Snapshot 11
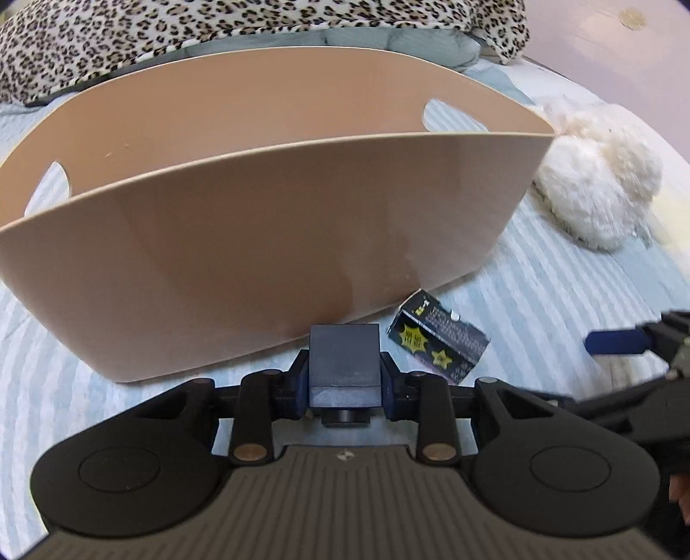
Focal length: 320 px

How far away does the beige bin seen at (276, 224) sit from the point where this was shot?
~96 millimeters

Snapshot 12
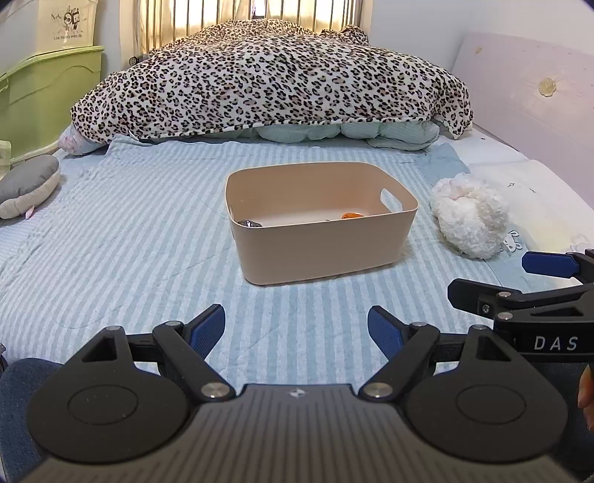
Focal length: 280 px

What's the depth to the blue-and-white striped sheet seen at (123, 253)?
~446 millimeters

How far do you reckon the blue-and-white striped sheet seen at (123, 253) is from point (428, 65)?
~1083 millimeters

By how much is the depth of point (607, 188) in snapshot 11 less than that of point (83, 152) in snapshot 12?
580 millimeters

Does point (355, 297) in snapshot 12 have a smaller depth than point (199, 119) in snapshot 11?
no

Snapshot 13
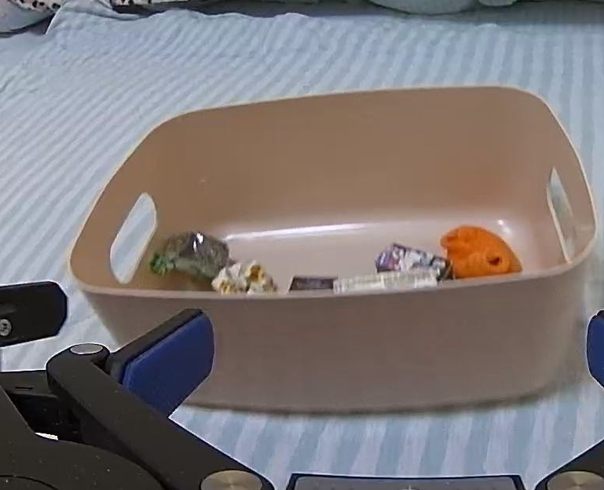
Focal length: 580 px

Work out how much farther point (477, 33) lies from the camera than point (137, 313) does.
~407 millimeters

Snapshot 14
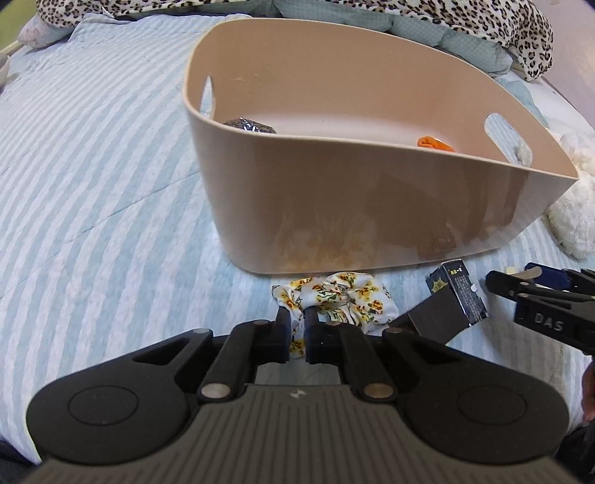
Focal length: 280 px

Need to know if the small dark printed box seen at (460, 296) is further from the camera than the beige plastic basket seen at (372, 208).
yes

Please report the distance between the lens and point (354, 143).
~83 millimeters

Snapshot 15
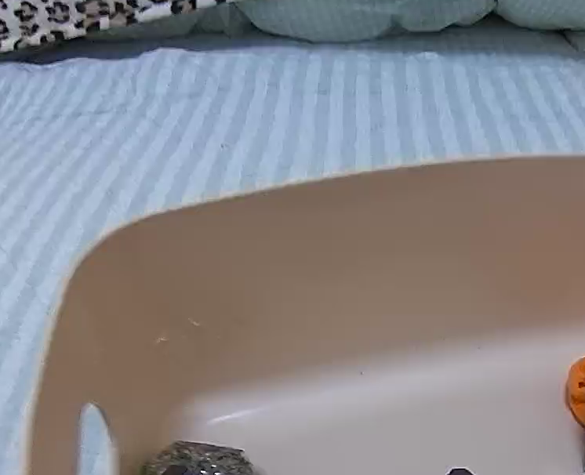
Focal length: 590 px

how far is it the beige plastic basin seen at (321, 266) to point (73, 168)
~295 millimeters

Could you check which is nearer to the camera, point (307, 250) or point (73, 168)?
point (307, 250)

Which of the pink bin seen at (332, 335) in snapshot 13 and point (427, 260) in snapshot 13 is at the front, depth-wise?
the pink bin seen at (332, 335) in snapshot 13

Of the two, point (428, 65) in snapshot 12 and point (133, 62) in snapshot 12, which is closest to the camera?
point (428, 65) in snapshot 12

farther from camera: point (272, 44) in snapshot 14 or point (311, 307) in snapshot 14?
point (272, 44) in snapshot 14

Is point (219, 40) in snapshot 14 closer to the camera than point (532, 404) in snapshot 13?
yes

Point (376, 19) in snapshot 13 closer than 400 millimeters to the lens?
no

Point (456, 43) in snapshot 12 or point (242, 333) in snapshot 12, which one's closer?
point (242, 333) in snapshot 12

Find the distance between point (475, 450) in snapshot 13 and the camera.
~319 millimeters

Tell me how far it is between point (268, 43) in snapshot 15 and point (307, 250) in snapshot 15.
~467 millimeters

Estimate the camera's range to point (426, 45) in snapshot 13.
~723 millimeters

